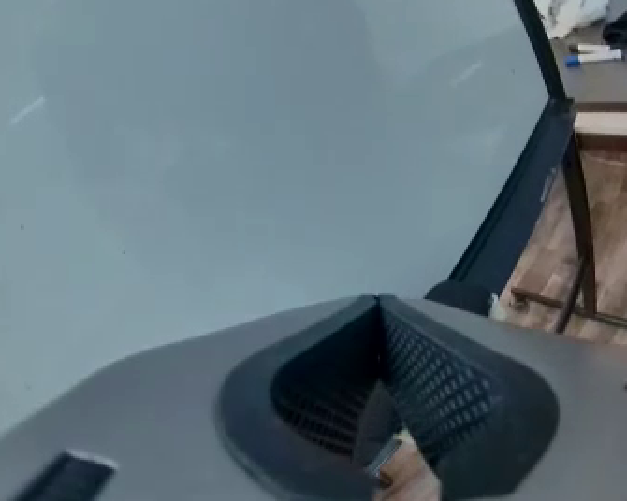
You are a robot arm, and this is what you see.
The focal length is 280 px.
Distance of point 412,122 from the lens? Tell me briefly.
Along the camera's viewing axis, point 412,122 is 185mm out.
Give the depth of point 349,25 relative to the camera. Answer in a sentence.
Relative to the camera, point 349,25 sits at a depth of 144mm.
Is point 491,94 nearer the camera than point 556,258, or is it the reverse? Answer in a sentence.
Of point 556,258 and point 491,94, the one nearer the lens is point 491,94.
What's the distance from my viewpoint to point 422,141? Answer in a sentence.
From the look of it, point 422,141 is 193mm from the camera.
